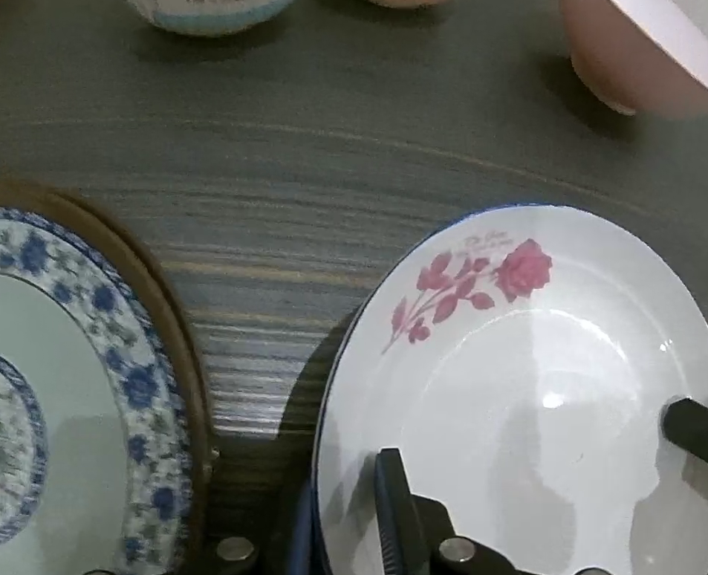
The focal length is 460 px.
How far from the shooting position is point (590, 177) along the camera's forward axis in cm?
23.3

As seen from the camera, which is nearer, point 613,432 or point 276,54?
point 613,432

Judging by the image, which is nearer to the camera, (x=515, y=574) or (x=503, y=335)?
(x=515, y=574)

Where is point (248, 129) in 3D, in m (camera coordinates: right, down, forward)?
(-0.047, -0.072, 0.196)

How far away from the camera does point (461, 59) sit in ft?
0.812

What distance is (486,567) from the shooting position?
6.8 cm

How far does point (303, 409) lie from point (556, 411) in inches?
3.65

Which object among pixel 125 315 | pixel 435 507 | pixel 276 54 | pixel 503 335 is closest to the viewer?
pixel 435 507

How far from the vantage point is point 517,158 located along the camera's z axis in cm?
22.3

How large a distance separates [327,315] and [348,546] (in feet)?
0.286

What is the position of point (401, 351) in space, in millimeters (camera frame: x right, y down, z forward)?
(14, 19, 135)

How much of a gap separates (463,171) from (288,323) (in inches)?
4.42

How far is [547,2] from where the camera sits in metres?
0.315

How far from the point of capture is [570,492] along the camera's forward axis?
14.7 centimetres

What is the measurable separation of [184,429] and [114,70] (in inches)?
7.42

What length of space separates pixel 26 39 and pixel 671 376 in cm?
39.0

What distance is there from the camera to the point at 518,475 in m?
0.144

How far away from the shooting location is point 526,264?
0.150 metres

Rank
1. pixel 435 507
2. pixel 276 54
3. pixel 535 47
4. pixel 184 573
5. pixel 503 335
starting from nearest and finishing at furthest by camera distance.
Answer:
1. pixel 184 573
2. pixel 435 507
3. pixel 503 335
4. pixel 276 54
5. pixel 535 47

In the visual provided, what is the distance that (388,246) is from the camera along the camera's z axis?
0.187 meters

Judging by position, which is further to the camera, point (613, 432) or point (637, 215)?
point (637, 215)

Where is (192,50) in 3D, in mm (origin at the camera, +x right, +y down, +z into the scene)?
(-84, -129, 211)
